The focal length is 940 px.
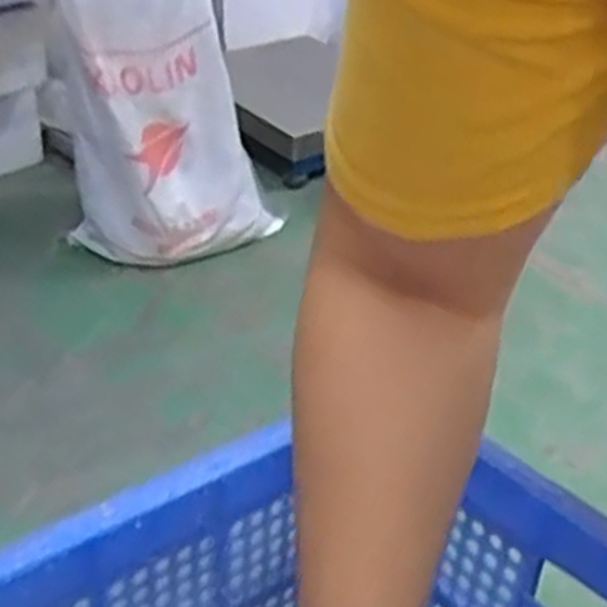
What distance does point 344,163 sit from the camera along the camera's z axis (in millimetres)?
324

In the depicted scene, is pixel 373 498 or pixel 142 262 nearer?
pixel 373 498

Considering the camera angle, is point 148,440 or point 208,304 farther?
point 208,304

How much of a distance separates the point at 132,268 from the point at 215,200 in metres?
0.178

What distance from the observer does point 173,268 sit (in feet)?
5.176

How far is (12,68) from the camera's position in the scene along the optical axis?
144.6cm

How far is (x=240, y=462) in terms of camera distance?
1.532ft

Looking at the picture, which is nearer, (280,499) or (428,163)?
(428,163)

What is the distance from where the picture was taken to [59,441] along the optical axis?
4.281ft

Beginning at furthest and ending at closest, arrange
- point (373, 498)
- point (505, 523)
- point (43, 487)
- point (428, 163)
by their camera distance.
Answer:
1. point (43, 487)
2. point (505, 523)
3. point (373, 498)
4. point (428, 163)

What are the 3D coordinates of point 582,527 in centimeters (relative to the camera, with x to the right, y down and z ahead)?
(13.4, 10.7, 44.9)

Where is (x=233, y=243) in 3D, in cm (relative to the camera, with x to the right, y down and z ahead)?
(-11.9, -10.1, 160.3)

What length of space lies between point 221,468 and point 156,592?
0.077 metres

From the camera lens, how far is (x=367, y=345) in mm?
360

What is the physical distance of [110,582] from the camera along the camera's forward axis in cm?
45.1

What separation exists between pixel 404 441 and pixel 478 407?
0.037 m

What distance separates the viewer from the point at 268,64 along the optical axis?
200.7 cm

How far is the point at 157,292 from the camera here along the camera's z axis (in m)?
1.545

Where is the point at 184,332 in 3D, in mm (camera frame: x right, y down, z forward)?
(-187, 46, 1483)

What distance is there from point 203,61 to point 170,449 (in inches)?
21.98

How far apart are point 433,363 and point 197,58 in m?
1.087

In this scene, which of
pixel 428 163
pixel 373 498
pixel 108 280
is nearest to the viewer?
pixel 428 163
